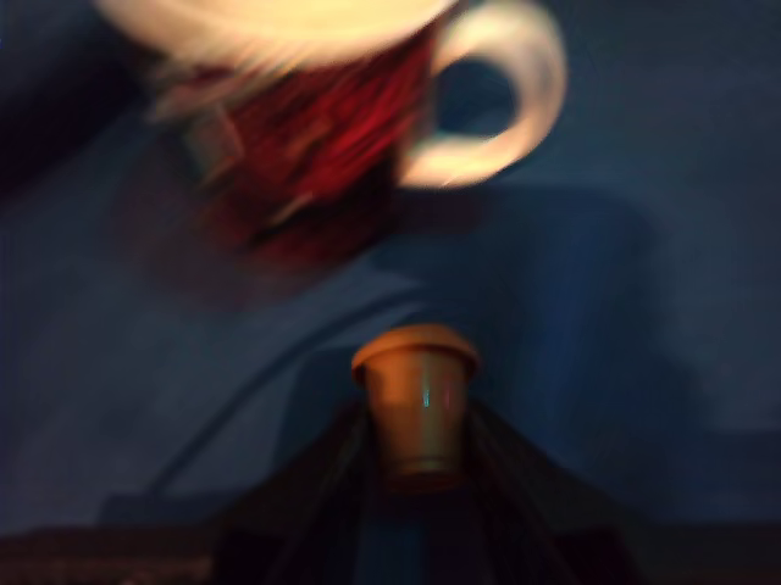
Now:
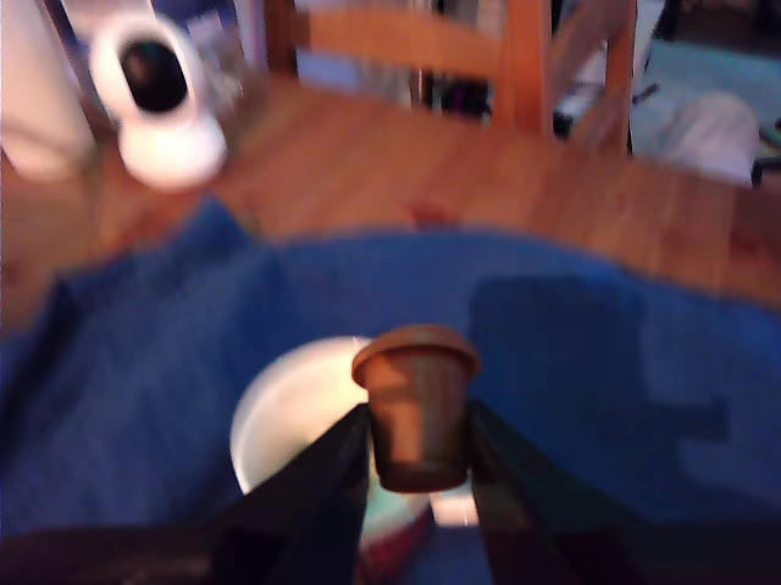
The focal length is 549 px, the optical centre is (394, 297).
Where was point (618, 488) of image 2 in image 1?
[654, 205]
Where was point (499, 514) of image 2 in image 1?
on the gripper
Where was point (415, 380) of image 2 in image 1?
moved
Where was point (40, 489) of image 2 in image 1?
out of view
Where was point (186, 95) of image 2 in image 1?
out of view
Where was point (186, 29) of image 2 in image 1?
out of view
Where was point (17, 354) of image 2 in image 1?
out of view
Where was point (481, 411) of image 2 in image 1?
on the gripper
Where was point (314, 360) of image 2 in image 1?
out of view
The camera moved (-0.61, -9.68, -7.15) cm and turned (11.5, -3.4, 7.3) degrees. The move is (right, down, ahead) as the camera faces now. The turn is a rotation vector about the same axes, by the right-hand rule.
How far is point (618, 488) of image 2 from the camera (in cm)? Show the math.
Match in image 1: (654, 205)
Lens distortion: small
Without the rotation = (654, 205) rotated by (-11.5, 3.4, -7.3) degrees = (682, 280)
Parallax in y = 280 − 488 = -208 px
Pixels from centre = 280 − 297 = -17 px
Depth = (focal length × move down − pixels from centre × move ahead) ÷ parallax = (549 × (-9.68) − (-17) × (-7.15)) ÷ (-208) = (-5314.32 − 121.55) ÷ (-208) = -5435.87 ÷ (-208) = 26.1 cm
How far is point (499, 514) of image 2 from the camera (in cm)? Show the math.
Match in image 1: it moves with the camera, so can't triangulate
Depth by eye ≈ 9.7 cm
